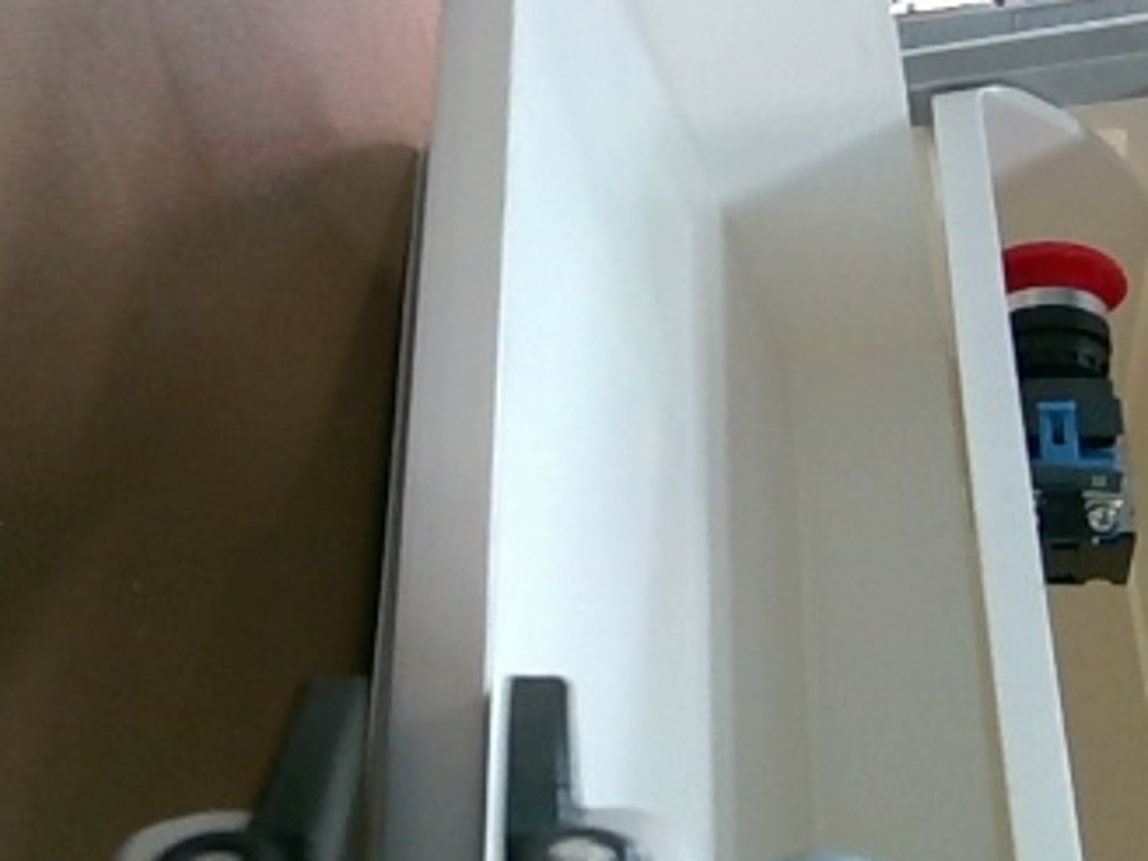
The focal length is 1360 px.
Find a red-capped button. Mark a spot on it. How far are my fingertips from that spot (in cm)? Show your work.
Where the fingertips would meet: at (440, 759), depth ≈ 16.4 cm
Red-capped button: at (1069, 278), depth ≈ 33.2 cm
Forward = object depth − fingertip depth = 33.2 − 16.4 = 16.8 cm
Right of the fingertips ≈ 14.4 cm
Down from the fingertips ≈ -5.4 cm
Straight-line distance = √(forward² + right² + down²) = √(16.8² + 14.4² + (-5.4)²) = 22.8 cm
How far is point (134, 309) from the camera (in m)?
0.256
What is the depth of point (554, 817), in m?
0.127
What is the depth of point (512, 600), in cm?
21.9
